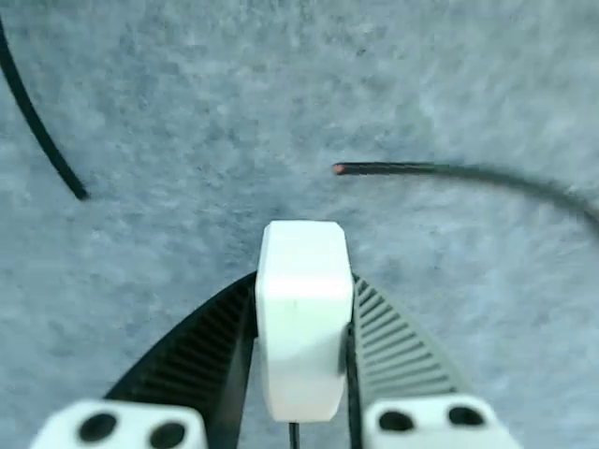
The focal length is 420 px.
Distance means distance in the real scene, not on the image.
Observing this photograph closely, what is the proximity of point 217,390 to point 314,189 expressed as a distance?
2.67 inches

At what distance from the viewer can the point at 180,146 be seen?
0.416ft

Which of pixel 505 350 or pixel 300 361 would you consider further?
pixel 505 350

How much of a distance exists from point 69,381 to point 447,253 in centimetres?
14.2

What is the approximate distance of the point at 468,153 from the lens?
12.9 cm

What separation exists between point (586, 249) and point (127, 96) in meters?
0.153

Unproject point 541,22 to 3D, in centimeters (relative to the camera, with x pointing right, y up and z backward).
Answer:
(6.7, 5.6, -11.7)

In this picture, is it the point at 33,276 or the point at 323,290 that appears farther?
the point at 33,276

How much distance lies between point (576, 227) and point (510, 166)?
0.033 m

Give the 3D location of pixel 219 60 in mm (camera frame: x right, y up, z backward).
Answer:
(-22, 46, -119)

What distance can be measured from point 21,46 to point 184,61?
4.5 centimetres

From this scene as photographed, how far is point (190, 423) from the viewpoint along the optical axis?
0.236 feet

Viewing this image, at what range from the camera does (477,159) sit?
0.130 metres

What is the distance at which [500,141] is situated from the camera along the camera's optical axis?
0.128 m

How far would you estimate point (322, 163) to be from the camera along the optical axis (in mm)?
129

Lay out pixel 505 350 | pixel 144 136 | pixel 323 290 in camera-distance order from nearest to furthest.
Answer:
1. pixel 323 290
2. pixel 144 136
3. pixel 505 350

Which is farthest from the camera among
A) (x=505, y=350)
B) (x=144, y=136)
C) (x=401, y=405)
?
(x=505, y=350)

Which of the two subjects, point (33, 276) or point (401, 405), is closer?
point (401, 405)

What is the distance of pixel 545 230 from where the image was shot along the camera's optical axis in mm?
139

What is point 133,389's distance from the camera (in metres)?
0.081

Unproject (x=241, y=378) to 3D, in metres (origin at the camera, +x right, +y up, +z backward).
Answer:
(-0.014, -0.037, -0.102)

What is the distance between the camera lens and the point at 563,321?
150 millimetres
